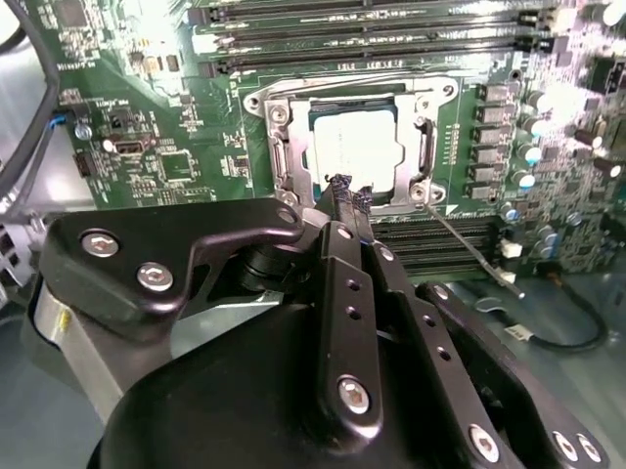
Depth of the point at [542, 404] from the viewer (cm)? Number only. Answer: 8.6
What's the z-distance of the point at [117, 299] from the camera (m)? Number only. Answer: 0.065
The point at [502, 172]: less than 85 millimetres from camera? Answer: Nope.
